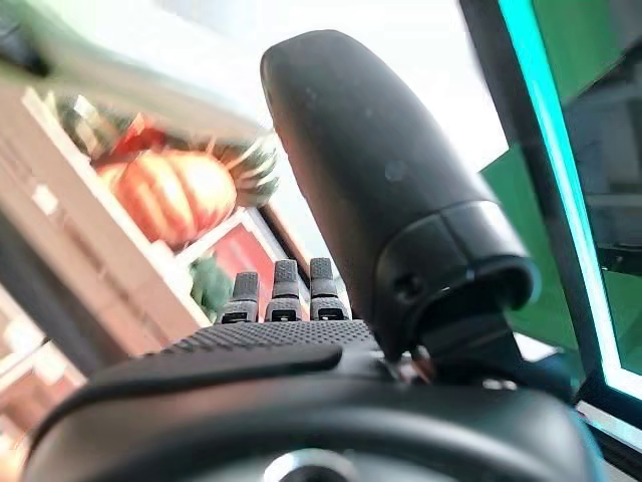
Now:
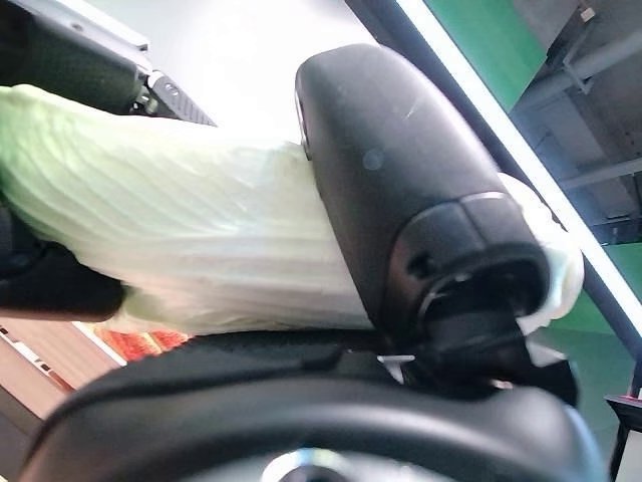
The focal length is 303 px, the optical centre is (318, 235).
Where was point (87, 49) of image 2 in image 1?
out of view
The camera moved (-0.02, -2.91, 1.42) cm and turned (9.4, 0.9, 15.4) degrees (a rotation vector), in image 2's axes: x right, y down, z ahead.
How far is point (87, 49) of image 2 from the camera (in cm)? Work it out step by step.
In image 1: out of view, so can't triangulate
Estimated depth ~ 13.3 cm
